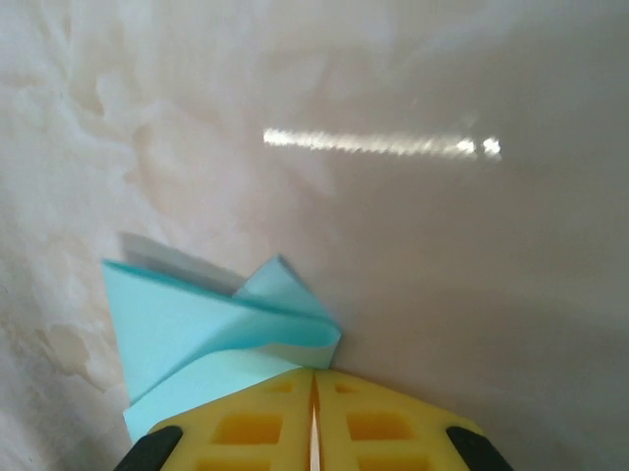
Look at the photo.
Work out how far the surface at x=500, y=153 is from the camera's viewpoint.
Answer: 5.8 cm
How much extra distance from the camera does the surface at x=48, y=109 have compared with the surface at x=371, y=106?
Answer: 4.5 cm
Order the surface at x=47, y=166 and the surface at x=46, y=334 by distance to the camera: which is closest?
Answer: the surface at x=47, y=166
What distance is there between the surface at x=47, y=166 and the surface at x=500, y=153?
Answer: 12.9 cm
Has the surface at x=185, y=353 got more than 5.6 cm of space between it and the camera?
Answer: yep
